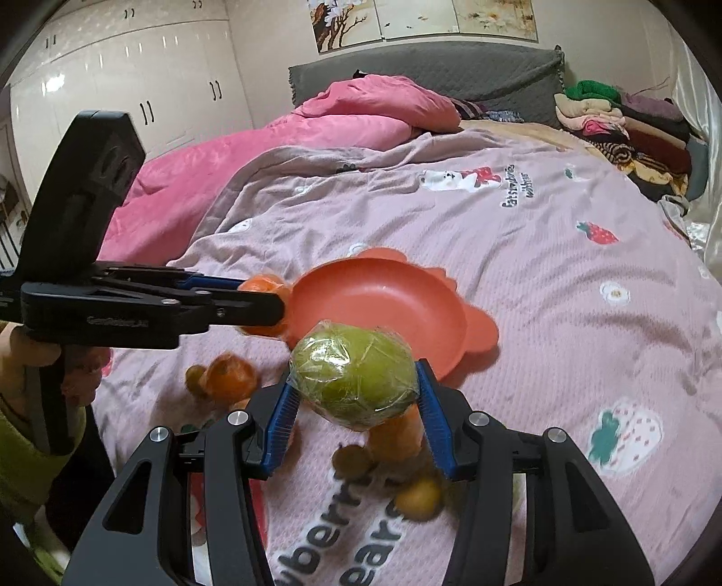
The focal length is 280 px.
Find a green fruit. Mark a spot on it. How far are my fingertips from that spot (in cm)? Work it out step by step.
Where the fingertips would meet: pixel (360, 373), depth ≈ 12.9 cm
Green fruit: pixel (357, 377), depth ≈ 9.1 cm
Forward = object depth − fingertip depth = 9.1 − 12.9 = -3.8 cm
Right of the fingertips ≈ -0.1 cm
Down from the fingertips ≈ -0.9 cm
Total distance = √(forward² + right² + down²) = √((-3.8)² + (-0.1)² + (-0.9)²) = 3.9 cm
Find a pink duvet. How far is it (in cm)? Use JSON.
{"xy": [377, 102], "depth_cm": 74.7}
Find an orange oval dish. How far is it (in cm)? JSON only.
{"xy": [372, 290], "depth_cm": 25.2}
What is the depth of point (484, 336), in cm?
17.6
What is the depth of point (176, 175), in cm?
41.9
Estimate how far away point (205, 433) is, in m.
0.07
